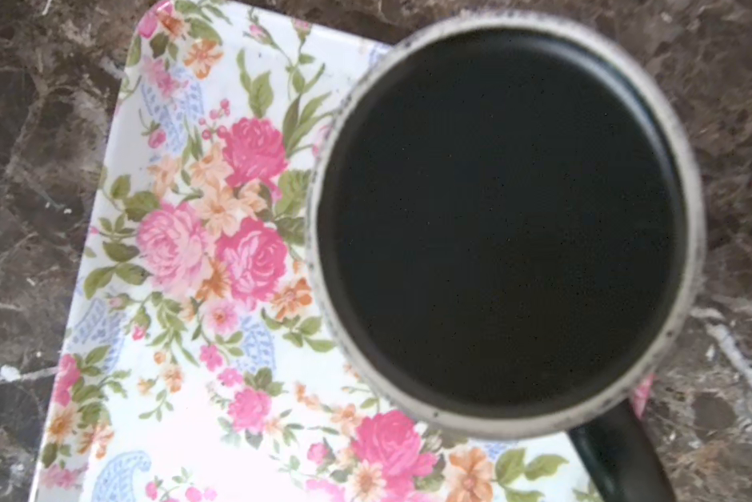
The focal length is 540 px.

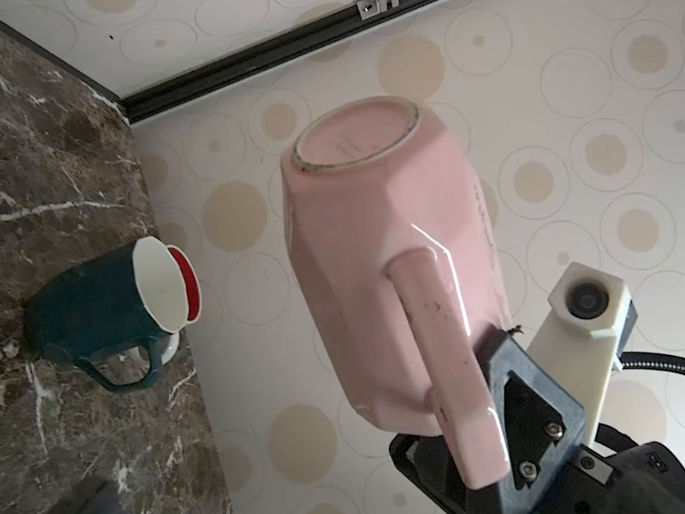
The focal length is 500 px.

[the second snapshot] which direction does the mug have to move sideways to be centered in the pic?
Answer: right
